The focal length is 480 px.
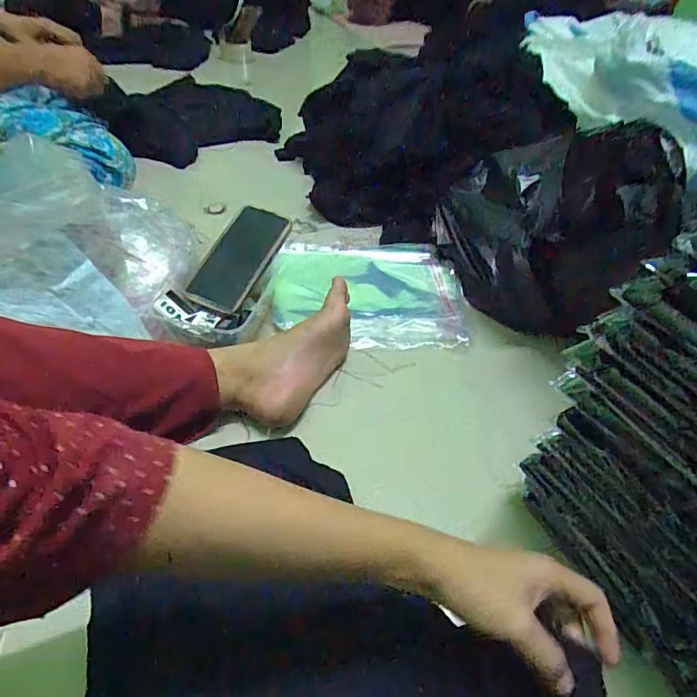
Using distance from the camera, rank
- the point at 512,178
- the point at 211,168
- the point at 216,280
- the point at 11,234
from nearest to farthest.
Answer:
the point at 11,234 < the point at 512,178 < the point at 216,280 < the point at 211,168

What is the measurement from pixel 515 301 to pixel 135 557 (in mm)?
547

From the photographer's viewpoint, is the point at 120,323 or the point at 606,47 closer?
the point at 120,323

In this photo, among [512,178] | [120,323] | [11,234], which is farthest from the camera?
[512,178]

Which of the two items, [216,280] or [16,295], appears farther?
[216,280]

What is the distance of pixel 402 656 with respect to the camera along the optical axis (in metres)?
0.38

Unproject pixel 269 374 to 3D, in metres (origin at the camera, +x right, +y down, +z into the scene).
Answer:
(-0.087, 0.029, 0.534)

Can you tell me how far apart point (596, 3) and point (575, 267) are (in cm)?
112.8

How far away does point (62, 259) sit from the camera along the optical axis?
20.85 inches

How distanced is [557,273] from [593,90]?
66.2 centimetres

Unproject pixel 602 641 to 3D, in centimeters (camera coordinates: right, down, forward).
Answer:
(16.2, 18.7, 30.9)

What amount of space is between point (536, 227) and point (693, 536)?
39.8cm

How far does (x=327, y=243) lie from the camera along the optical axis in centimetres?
80.7

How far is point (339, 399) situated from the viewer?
58.0 centimetres

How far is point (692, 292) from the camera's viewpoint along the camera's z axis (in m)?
0.27

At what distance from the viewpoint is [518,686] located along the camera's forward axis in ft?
1.16

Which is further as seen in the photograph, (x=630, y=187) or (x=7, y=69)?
(x=7, y=69)

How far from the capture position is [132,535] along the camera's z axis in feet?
0.83

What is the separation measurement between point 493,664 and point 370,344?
0.39m

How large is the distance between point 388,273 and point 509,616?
55.9cm

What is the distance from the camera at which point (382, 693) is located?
364 millimetres

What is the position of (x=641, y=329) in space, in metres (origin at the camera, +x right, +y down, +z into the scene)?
(0.182, -0.012, 0.301)

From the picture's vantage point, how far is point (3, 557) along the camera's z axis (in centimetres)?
21.6
